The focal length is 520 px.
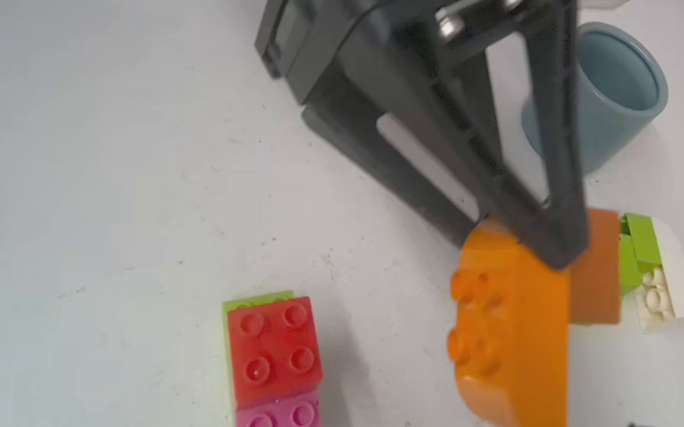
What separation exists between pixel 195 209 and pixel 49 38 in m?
0.126

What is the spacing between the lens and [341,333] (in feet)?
0.894

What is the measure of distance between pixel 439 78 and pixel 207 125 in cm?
21.0

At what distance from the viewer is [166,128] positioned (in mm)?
298

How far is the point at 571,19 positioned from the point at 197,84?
0.237 meters

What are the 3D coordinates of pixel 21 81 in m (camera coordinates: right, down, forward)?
(-0.164, -0.066, 0.290)

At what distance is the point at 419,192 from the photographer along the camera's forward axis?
0.169 meters

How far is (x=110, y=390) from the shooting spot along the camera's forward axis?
0.242 metres

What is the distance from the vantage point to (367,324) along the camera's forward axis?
278mm

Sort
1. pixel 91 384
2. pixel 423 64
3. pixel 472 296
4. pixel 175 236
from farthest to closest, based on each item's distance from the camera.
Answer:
pixel 175 236, pixel 91 384, pixel 472 296, pixel 423 64

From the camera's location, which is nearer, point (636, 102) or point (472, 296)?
point (472, 296)

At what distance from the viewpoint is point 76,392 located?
239 mm

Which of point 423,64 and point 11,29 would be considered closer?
point 423,64

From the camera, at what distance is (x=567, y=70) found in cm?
13.3

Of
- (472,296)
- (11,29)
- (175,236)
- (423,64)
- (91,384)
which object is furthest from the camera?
(11,29)

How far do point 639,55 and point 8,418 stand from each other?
0.383 metres

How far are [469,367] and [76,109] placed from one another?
24.2 centimetres

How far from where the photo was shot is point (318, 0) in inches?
4.90

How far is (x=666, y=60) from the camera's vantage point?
1.530 feet

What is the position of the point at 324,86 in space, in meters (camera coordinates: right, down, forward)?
(-0.004, -0.037, 0.157)

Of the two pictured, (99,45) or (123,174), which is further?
(99,45)

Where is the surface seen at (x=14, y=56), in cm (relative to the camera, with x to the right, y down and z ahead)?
(-17.1, -8.0, 29.5)

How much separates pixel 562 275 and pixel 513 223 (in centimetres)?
2.2
